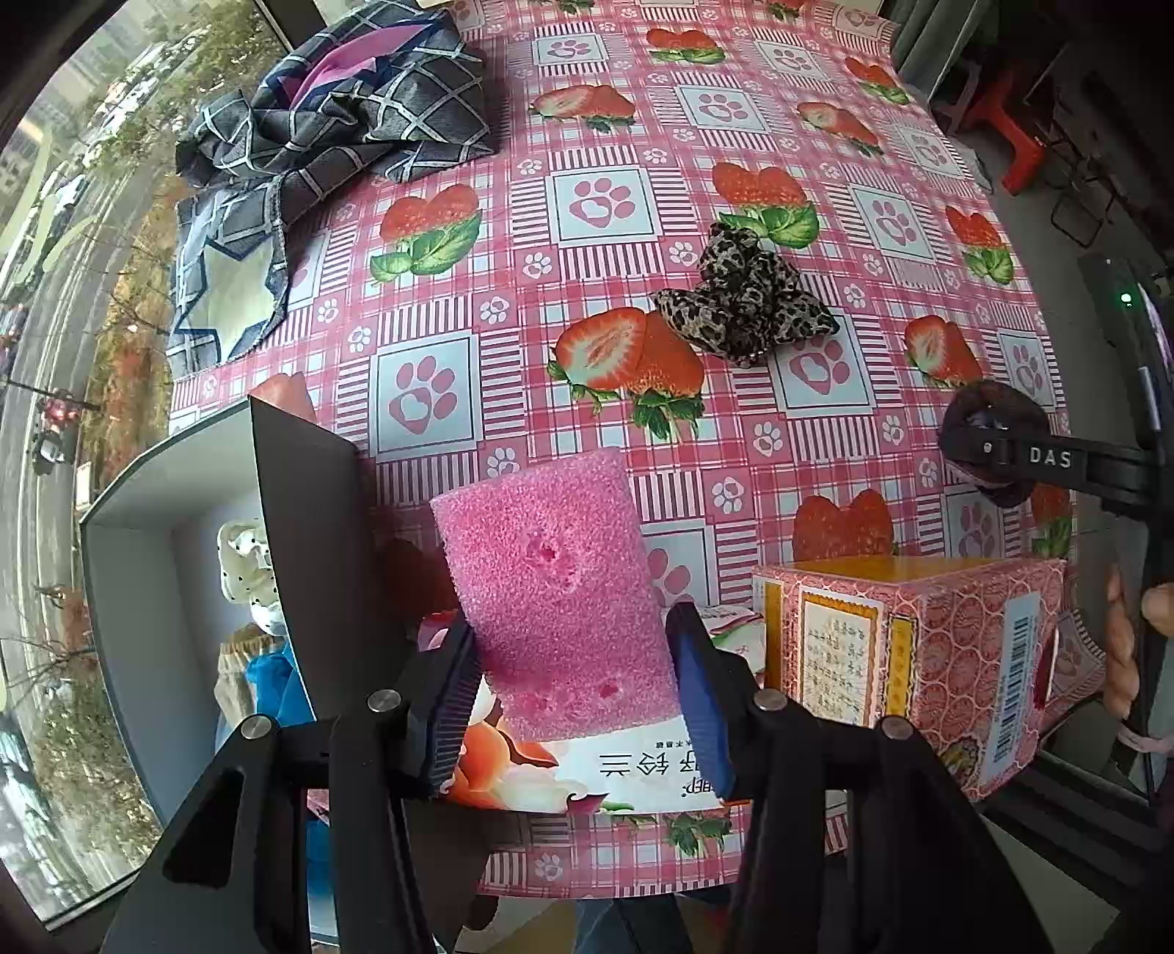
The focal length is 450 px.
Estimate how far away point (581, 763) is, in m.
0.17
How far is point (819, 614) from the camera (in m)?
0.15
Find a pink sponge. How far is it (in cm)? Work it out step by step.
Location: (544, 551)
Edge pixels: (473, 627), (649, 579)
Apparent size = sqrt((649 - 473)^2 + (627 - 579)^2) = 182 px
Real size: about 4.7 cm
Depth = focal length * real size / apparent size = 450 * 4.7 / 182 = 11.6 cm
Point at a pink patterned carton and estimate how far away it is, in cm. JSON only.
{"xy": [947, 643], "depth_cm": 8.7}
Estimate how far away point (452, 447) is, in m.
0.26
